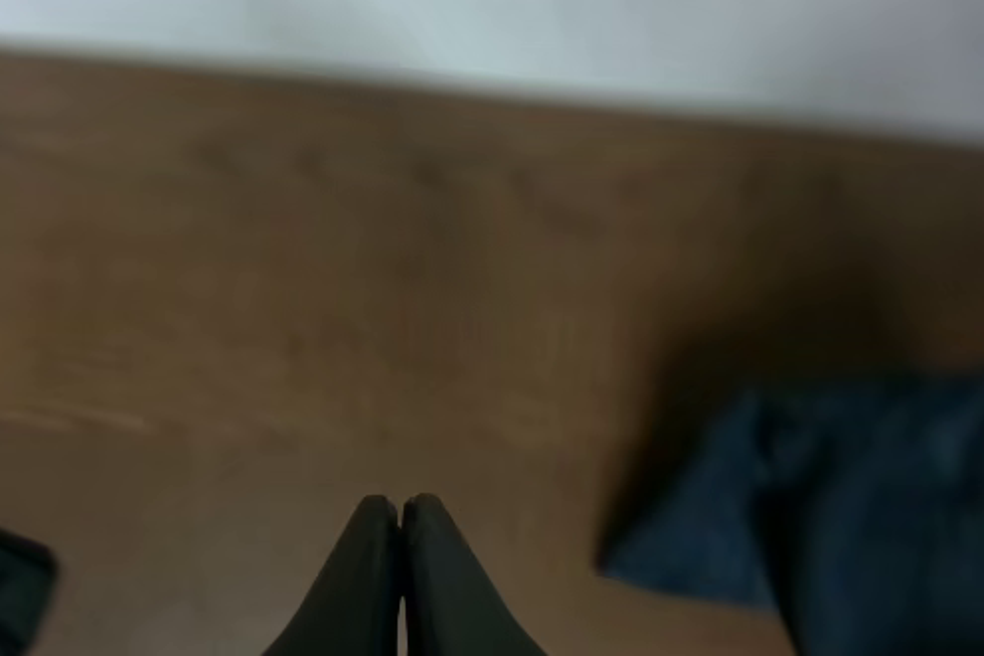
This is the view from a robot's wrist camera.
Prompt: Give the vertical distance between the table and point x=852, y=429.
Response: 8.2 cm

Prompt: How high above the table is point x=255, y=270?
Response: 0.0 cm

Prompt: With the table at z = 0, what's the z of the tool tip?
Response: 41.7 cm

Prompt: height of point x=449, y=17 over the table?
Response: 7.1 cm

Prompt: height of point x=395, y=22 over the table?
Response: 5.9 cm

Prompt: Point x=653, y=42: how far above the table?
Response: 6.5 cm

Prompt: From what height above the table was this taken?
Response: 51.8 cm

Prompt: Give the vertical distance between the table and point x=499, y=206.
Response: 0.0 cm

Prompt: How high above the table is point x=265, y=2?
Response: 7.0 cm

